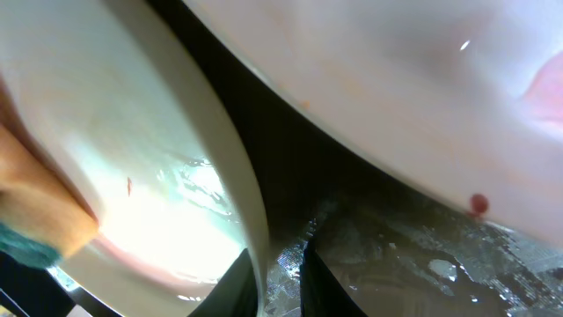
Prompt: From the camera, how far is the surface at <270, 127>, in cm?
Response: Depth: 7.8 cm.

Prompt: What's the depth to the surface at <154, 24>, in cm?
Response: It's about 7.5 cm away.

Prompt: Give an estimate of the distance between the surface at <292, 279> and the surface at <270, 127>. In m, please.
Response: Somewhere around 0.063 m.

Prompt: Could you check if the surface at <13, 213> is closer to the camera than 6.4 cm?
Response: no

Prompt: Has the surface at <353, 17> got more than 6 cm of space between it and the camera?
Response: no

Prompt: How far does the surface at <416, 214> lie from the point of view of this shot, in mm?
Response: 70 mm, roughly.

